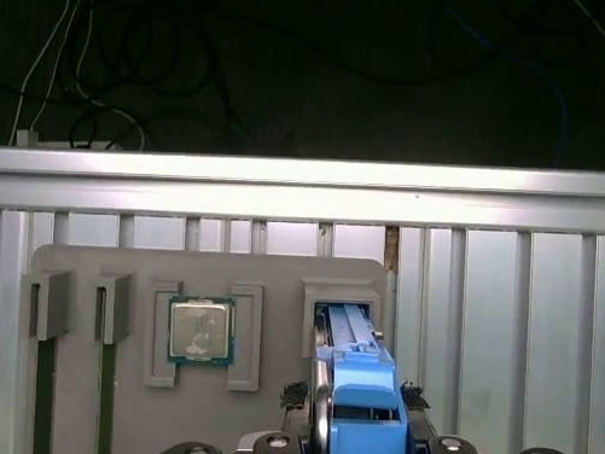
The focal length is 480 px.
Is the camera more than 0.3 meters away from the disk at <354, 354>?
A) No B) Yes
A

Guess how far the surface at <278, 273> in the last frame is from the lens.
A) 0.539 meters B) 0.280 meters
B

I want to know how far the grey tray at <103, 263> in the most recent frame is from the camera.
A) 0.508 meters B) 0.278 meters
B

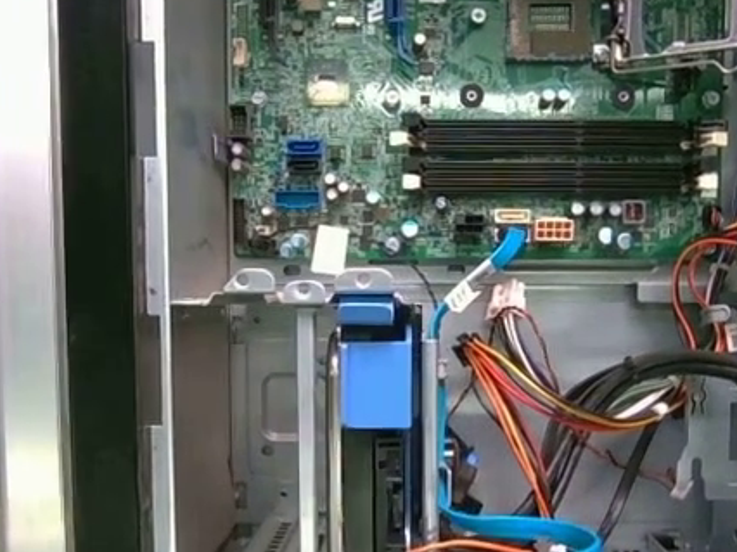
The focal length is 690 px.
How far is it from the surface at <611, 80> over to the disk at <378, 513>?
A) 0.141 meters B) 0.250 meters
B

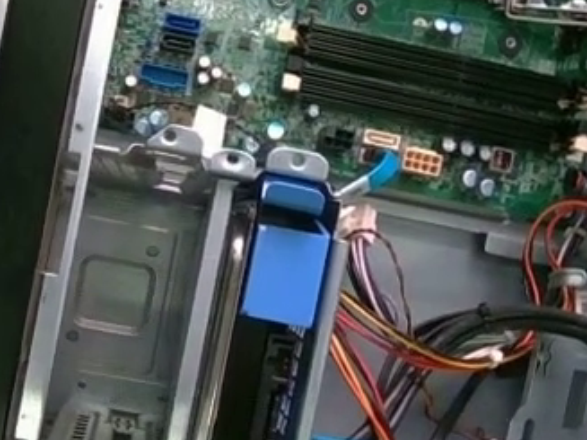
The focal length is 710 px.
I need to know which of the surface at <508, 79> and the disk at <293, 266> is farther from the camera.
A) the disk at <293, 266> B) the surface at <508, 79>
B

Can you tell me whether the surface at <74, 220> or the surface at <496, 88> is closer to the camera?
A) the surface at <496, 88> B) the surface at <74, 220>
B

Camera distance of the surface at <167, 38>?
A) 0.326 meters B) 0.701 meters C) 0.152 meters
A

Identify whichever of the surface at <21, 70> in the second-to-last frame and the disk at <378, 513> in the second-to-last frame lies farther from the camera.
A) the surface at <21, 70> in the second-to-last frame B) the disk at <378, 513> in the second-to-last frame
A

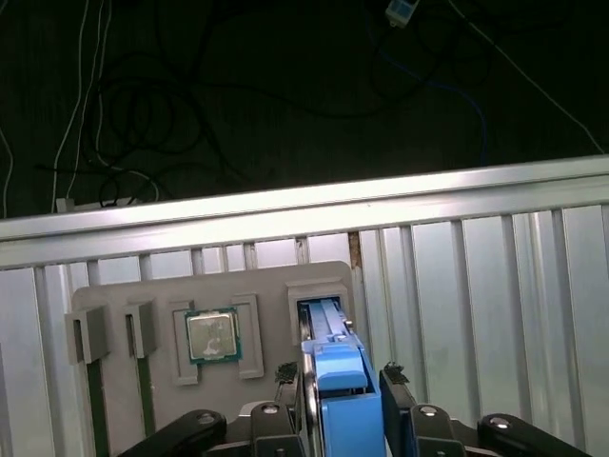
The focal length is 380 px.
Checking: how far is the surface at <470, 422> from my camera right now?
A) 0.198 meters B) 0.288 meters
B

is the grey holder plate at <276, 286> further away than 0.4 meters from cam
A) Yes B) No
B

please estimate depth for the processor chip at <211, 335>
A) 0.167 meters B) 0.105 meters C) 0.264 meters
C

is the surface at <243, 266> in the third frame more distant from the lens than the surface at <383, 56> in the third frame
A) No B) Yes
A

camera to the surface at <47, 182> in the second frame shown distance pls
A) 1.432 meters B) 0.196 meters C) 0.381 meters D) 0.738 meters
C

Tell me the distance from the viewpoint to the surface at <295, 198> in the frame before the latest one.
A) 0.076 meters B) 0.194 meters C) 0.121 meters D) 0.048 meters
B

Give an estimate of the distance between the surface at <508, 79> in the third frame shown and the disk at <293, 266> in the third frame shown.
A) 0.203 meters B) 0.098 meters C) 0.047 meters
A

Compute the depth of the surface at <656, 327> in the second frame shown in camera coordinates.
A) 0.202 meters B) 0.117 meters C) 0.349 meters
C

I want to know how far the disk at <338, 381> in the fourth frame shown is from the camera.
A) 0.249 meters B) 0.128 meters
B

